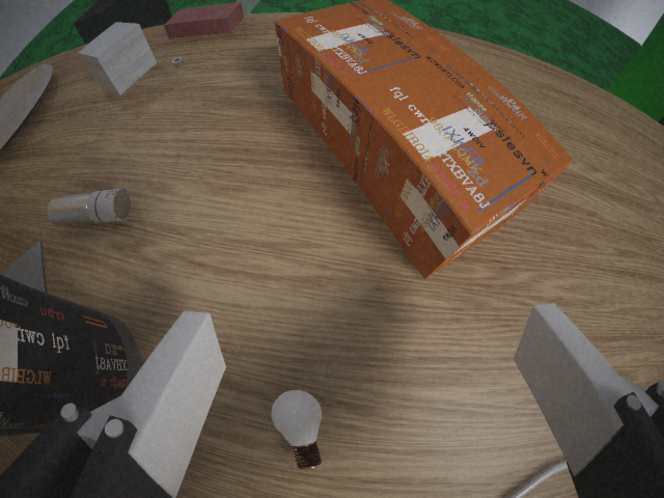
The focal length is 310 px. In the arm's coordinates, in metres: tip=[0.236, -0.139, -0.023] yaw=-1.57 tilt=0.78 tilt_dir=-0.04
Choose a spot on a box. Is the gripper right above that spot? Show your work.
Box: pixel (416, 126)
Going straight down, the gripper lands at: (359, 351)
Error right in the image ≈ 0.021 m
Error up in the image ≈ 0.086 m
Image right, in the arm's axes = (cos(yaw), sin(yaw)) = (cos(-1.57), sin(-1.57)) = (0.001, -1.000)
Image up, in the arm's axes = (-sin(yaw), cos(yaw)) = (1.000, 0.001)
Move = error right · image right + error up · image up = 0.021 · (0.001, -1.000) + 0.086 · (1.000, 0.001) = (0.086, -0.021) m
New position = tip + move = (0.236, -0.139) + (0.086, -0.021) = (0.322, -0.160) m
Length of the move = √(0.086² + (-0.021)²) = 0.089 m
Lined up (within 0.02 m)? 0.089 ≥ 0.02, so no
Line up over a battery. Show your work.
Battery: pixel (90, 208)
Going straight down, the gripper lands at: (359, 351)
Error right in the image ≈ -0.167 m
Error up in the image ≈ 0.074 m
Image right, in the arm's axes = (cos(yaw), sin(yaw)) = (cos(-1.57), sin(-1.57)) = (0.001, -1.000)
Image up, in the arm's axes = (-sin(yaw), cos(yaw)) = (1.000, 0.001)
Move = error right · image right + error up · image up = -0.167 · (0.001, -1.000) + 0.074 · (1.000, 0.001) = (0.074, 0.167) m
New position = tip + move = (0.236, -0.139) + (0.074, 0.167) = (0.310, 0.028) m
Length of the move = √(0.074² + 0.167²) = 0.183 m
Lined up before moving (within 0.02 m)? 0.183 ≥ 0.02, so no
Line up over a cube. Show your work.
Cube: pixel (118, 56)
Going straight down, the gripper lands at: (359, 351)
Error right in the image ≈ -0.204 m
Error up in the image ≈ 0.222 m
Image right, in the arm's axes = (cos(yaw), sin(yaw)) = (cos(-1.57), sin(-1.57)) = (0.001, -1.000)
Image up, in the arm's axes = (-sin(yaw), cos(yaw)) = (1.000, 0.001)
Move = error right · image right + error up · image up = -0.204 · (0.001, -1.000) + 0.222 · (1.000, 0.001) = (0.222, 0.204) m
New position = tip + move = (0.236, -0.139) + (0.222, 0.204) = (0.458, 0.065) m
Length of the move = √(0.222² + 0.204²) = 0.301 m
Lined up before moving (within 0.02 m)? 0.301 ≥ 0.02, so no
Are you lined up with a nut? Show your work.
Nut: pixel (177, 61)
Going straight down, the gripper lands at: (359, 351)
Error right in the image ≈ -0.156 m
Error up in the image ≈ 0.235 m
Image right, in the arm's axes = (cos(yaw), sin(yaw)) = (cos(-1.57), sin(-1.57)) = (0.001, -1.000)
Image up, in the arm's axes = (-sin(yaw), cos(yaw)) = (1.000, 0.001)
Move = error right · image right + error up · image up = -0.156 · (0.001, -1.000) + 0.235 · (1.000, 0.001) = (0.235, 0.156) m
New position = tip + move = (0.236, -0.139) + (0.235, 0.156) = (0.471, 0.017) m
Length of the move = √(0.235² + 0.156²) = 0.282 m
Lined up (within 0.02 m)? 0.282 ≥ 0.02, so no
